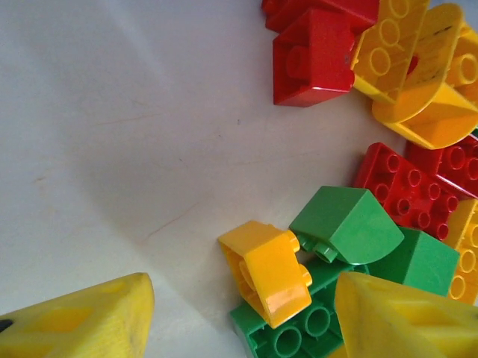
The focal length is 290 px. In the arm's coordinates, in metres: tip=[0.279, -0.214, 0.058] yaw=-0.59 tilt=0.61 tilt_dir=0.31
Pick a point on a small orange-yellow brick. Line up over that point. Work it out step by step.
Small orange-yellow brick: pixel (266, 272)
Where the gripper would land: (208, 258)
Gap right in the image ≈ 0.013 m
Gap up in the image ≈ 0.000 m
Image right, in the arm's axes = (cos(yaw), sin(yaw)) = (cos(-0.59), sin(-0.59)) = (0.831, -0.556)
Image up, in the arm's axes = (-sin(yaw), cos(yaw)) = (0.556, 0.831)
Move = gap right × image right + gap up × image up = 0.013 × (0.831, -0.556) + 0.000 × (0.556, 0.831) = (0.011, -0.007) m
New position = tip + move = (0.279, -0.214) + (0.011, -0.007) = (0.290, -0.221) m
Distance to move = √(0.011² + (-0.007)²) = 0.013 m
Already lined up (within 0.02 m)? 0.013 < 0.02, so yes
